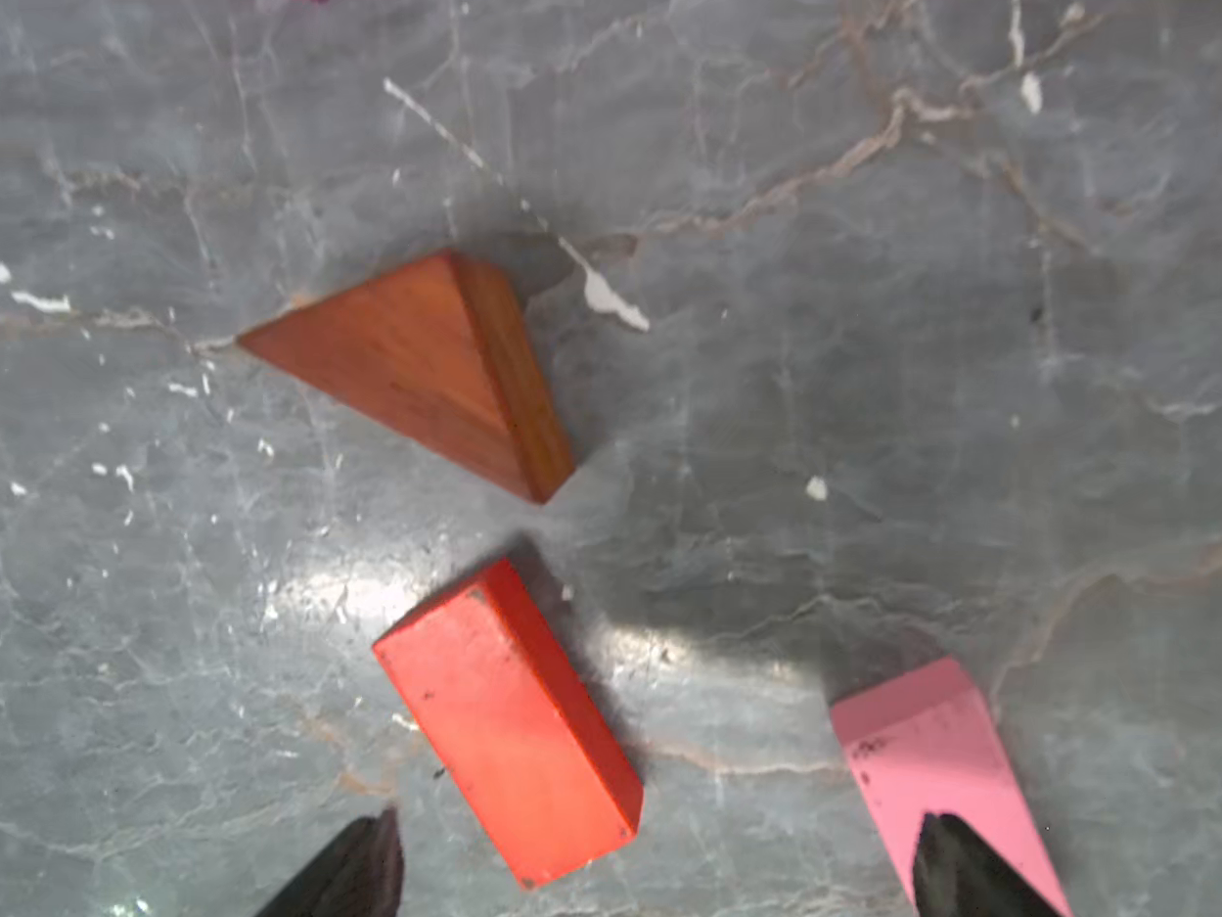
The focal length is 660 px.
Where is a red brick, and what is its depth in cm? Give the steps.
Pixel: (510, 723)
Edge pixels: (435, 595), (595, 859)
Apparent size = sqrt((595 - 435)**2 + (859 - 595)**2) = 309 px
True size ~ 6.2 cm
Distance from the camera = focal length * true size / apparent size = 660 * 6.2 / 309 = 13.2 cm
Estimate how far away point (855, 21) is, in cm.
12.0
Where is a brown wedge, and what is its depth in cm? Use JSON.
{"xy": [431, 364], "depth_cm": 10.8}
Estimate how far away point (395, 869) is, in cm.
9.5
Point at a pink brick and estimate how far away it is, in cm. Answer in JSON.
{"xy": [937, 759], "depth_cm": 12.8}
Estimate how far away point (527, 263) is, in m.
0.133
